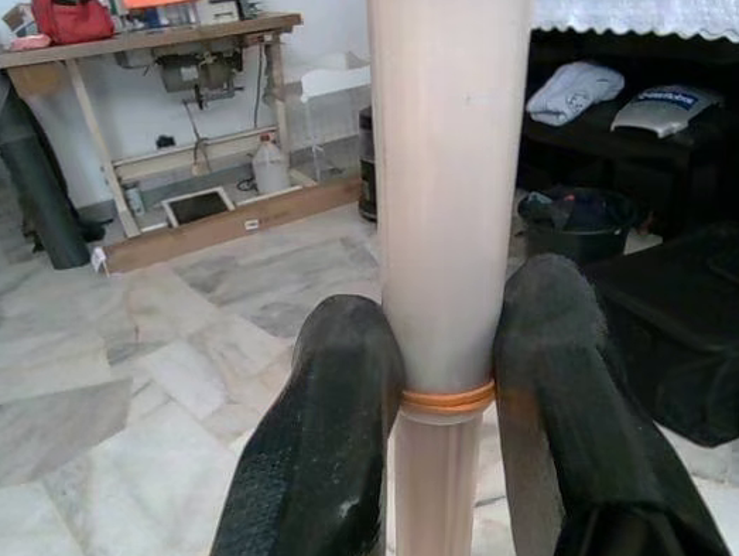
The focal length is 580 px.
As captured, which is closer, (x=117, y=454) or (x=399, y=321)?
(x=399, y=321)

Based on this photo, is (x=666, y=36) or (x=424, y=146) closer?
(x=424, y=146)

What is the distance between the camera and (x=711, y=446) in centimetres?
105.8

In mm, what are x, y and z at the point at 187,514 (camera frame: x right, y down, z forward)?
(-340, 441, 1077)

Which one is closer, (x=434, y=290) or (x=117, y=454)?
(x=434, y=290)

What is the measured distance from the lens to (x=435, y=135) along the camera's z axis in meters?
0.081

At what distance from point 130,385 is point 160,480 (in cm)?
35.9

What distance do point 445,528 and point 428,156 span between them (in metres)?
0.083

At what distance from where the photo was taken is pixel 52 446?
127.9cm

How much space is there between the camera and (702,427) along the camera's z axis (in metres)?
1.033

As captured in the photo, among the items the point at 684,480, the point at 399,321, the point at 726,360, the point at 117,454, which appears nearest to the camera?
the point at 684,480

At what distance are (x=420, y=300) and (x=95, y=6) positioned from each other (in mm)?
2109

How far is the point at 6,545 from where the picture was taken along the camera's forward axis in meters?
1.068

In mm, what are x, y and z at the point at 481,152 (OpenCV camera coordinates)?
(16, -18, 82)

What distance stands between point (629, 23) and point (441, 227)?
1505 millimetres

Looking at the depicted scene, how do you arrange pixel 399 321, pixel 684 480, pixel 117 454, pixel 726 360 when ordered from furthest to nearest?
pixel 117 454
pixel 726 360
pixel 399 321
pixel 684 480

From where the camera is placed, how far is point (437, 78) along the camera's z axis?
77 mm

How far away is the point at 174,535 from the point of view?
3.416 feet

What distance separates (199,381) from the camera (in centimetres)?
141.8

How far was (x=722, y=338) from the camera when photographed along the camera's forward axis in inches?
37.70

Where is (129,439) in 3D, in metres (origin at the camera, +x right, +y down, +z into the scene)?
(-0.525, 0.353, 1.272)

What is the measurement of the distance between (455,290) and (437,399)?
20 millimetres

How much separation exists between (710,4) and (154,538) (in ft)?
4.994
